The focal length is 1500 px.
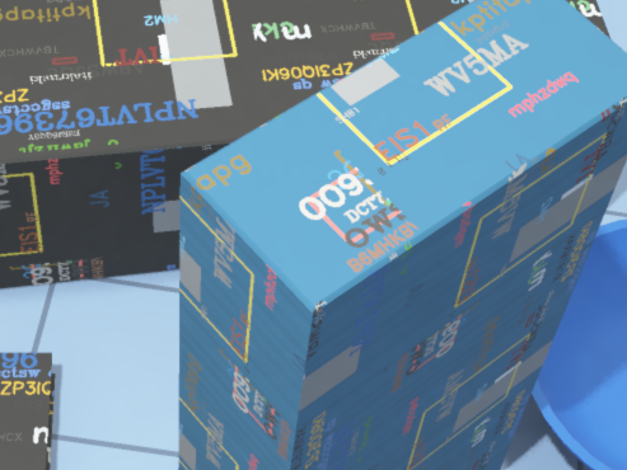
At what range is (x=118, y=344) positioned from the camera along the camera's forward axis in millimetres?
440

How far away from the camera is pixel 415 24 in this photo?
438 millimetres

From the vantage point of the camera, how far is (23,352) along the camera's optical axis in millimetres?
436

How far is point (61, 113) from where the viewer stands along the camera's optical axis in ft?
1.341

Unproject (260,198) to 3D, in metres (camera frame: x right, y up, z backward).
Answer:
(-0.009, 0.006, -0.258)

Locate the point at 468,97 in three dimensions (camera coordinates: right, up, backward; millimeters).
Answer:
(29, 25, -275)

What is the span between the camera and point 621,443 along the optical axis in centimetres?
42.9

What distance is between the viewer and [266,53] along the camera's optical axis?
0.427 m

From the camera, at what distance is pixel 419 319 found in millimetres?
285

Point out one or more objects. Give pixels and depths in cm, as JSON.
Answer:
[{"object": "box", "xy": [391, 281], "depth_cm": 26.1}]

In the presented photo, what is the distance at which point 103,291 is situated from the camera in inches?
17.71
